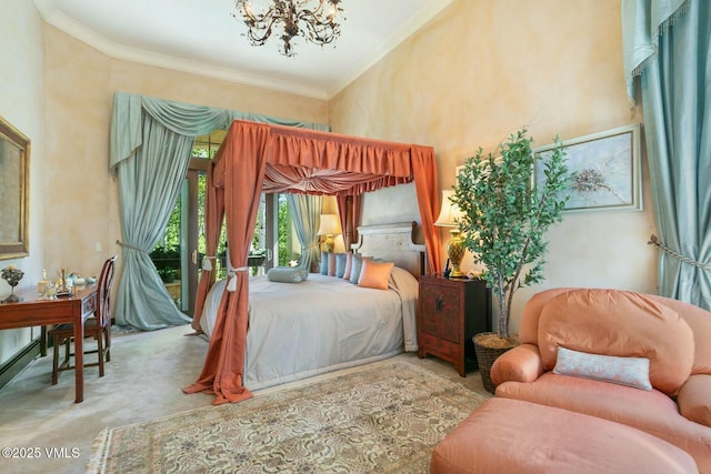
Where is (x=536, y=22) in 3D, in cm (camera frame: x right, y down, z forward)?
(157, -186, 310)

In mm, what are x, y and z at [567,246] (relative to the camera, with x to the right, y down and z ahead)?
(1720, 81, 2895)

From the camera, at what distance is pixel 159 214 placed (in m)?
5.13

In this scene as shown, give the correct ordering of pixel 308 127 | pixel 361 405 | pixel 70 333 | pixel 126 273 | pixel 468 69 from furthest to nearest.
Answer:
1. pixel 308 127
2. pixel 126 273
3. pixel 468 69
4. pixel 70 333
5. pixel 361 405

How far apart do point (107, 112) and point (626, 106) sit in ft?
19.4

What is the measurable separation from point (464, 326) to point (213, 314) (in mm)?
2519

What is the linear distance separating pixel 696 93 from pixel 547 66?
1137 millimetres

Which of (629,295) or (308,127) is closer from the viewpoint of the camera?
(629,295)

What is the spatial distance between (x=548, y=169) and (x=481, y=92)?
1177 millimetres

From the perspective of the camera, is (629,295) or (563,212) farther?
(563,212)

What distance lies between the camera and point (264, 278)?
477cm

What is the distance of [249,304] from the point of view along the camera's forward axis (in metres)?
3.17

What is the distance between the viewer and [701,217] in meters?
2.13

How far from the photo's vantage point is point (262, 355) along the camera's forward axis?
10.00 feet

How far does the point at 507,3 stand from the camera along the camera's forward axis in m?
3.35

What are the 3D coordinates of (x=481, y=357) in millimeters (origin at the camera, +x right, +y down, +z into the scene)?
(1025, 984, 2895)

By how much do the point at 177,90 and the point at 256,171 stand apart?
3392mm

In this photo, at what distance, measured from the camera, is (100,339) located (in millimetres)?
3209

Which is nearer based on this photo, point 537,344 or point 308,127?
point 537,344

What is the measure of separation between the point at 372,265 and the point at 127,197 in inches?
141

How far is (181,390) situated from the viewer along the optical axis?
2.97 meters

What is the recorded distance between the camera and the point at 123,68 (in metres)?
5.06

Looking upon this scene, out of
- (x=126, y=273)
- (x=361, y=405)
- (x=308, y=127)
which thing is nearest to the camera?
(x=361, y=405)
